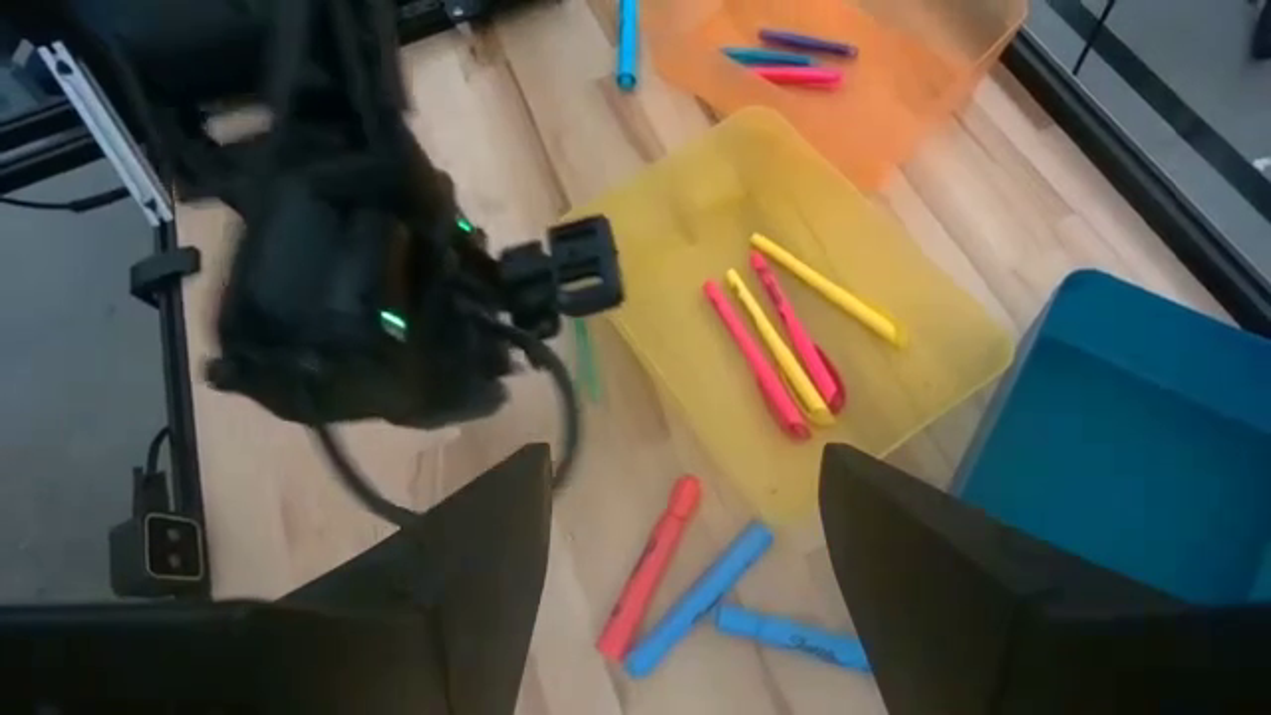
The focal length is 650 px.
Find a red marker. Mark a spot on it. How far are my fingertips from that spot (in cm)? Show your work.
Where the fingertips would meet: pixel (692, 471), depth ~ 10.9 cm
Red marker: pixel (686, 495), depth ~ 41.9 cm
Ahead = object depth - fingertip depth = 41.9 - 10.9 = 31.0 cm
Right of the fingertips ~ 2.6 cm
Down from the fingertips ~ 6.9 cm
Straight-line distance = sqrt(ahead**2 + right**2 + down**2) = sqrt(31.0**2 + 2.6**2 + 6.9**2) = 31.9 cm
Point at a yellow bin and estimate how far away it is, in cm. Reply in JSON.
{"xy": [747, 181], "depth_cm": 52.2}
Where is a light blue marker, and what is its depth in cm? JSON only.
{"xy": [624, 78], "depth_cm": 57.2}
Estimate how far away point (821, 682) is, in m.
0.380
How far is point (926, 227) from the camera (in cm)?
49.3
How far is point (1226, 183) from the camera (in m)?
1.433
